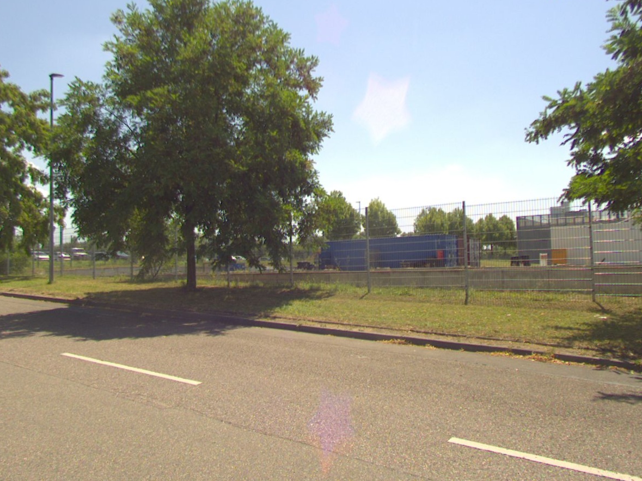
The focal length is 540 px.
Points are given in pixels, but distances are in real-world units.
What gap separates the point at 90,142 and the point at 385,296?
840 cm

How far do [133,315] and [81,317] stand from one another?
43.0 inches

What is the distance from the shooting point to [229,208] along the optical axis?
46.1 ft

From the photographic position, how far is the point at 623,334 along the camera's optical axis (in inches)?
304

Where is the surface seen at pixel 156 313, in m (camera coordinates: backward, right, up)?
(-11.95, -3.69, -1.58)

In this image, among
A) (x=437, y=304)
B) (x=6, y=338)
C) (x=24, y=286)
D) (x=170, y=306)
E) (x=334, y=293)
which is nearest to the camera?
(x=6, y=338)

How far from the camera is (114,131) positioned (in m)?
12.3

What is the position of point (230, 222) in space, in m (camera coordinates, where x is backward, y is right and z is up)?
(-13.11, -2.21, 0.43)

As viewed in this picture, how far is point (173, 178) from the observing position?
11.4 meters

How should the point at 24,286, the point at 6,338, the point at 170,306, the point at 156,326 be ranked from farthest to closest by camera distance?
the point at 24,286 → the point at 170,306 → the point at 156,326 → the point at 6,338

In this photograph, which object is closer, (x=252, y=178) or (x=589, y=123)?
(x=589, y=123)

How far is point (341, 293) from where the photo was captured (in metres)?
13.5

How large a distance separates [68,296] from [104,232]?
2.02m

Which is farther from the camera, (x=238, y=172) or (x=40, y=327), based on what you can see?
(x=238, y=172)

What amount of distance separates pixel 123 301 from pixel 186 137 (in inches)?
173

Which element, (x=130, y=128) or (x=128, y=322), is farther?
(x=130, y=128)

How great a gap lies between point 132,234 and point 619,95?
1268 centimetres

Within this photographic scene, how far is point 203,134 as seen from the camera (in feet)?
39.1

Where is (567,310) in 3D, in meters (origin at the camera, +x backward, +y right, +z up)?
(-9.71, 4.29, -1.19)

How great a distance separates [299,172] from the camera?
1383cm

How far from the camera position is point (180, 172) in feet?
37.9

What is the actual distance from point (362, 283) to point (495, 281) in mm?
3604

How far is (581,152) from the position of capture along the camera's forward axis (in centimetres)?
1125
